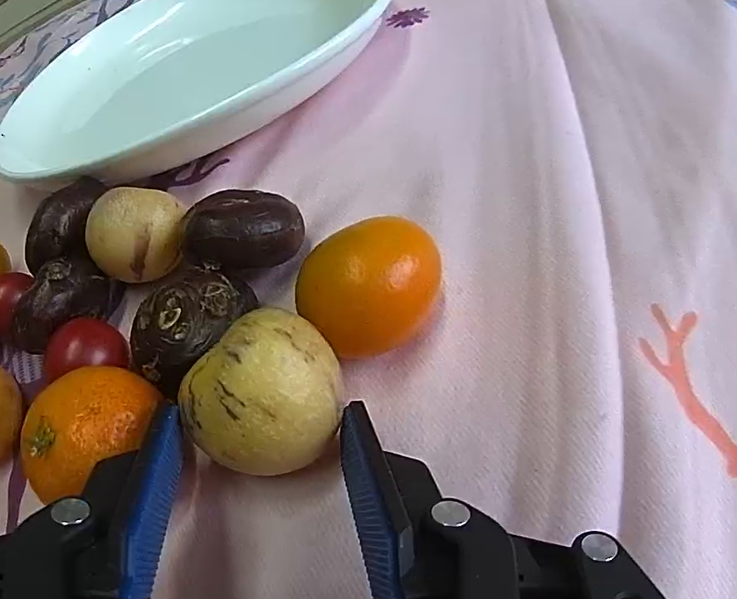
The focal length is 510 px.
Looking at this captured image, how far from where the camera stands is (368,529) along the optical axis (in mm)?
88

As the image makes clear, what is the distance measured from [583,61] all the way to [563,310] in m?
0.131

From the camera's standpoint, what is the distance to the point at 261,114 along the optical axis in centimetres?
18.9

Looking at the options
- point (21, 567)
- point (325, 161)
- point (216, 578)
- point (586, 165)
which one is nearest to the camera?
point (21, 567)

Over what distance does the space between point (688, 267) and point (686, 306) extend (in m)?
0.014

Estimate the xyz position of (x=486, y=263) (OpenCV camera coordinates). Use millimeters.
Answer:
(36, -11, 152)

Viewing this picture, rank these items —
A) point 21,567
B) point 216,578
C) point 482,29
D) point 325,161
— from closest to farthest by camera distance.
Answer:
1. point 21,567
2. point 216,578
3. point 325,161
4. point 482,29

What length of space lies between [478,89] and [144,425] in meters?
0.183

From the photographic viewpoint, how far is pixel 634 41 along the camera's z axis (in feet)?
0.640

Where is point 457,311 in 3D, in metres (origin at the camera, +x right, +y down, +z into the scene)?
(0.026, 0.003, 0.144)

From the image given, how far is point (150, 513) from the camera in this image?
0.263ft

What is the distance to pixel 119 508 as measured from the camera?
0.245 feet

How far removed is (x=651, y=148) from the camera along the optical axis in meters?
0.160

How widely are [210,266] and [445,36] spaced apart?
0.176 meters

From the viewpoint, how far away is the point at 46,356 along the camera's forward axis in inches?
5.54

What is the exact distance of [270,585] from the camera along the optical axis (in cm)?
11.0

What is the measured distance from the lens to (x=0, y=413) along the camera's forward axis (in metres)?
0.141

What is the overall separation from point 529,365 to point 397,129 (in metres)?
0.114

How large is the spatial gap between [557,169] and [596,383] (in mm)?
79

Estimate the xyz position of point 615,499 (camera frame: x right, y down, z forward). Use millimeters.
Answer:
(60, 46, 104)

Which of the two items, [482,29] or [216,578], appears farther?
[482,29]

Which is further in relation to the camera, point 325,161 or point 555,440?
point 325,161

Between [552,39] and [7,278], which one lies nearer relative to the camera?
[7,278]
